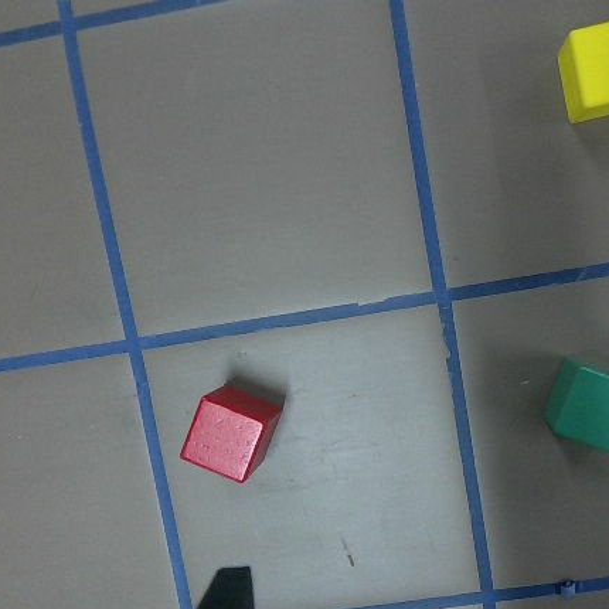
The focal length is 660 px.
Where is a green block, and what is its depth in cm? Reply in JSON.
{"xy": [594, 410], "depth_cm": 44.3}
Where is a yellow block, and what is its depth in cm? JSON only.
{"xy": [606, 60], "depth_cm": 41.8}
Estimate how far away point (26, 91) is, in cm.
48.7
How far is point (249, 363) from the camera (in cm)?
50.6
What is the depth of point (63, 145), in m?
0.49
